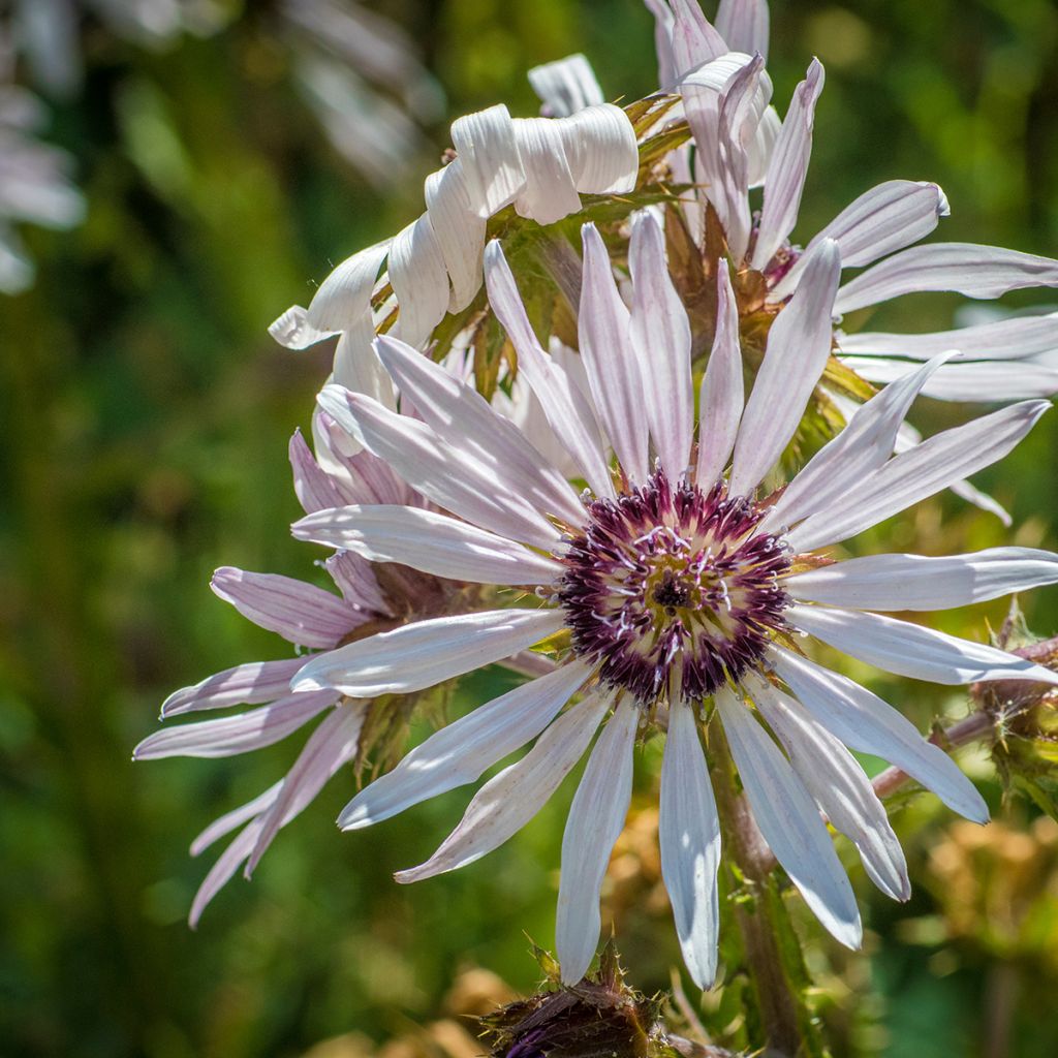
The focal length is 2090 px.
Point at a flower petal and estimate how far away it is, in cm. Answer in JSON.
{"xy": [592, 841], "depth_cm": 18.5}
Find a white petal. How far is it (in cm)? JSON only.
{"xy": [690, 844], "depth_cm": 18.3}
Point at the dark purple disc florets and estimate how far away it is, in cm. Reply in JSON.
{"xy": [672, 589], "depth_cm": 20.3}
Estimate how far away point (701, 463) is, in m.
0.197
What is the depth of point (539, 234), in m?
0.195
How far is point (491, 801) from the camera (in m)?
0.186
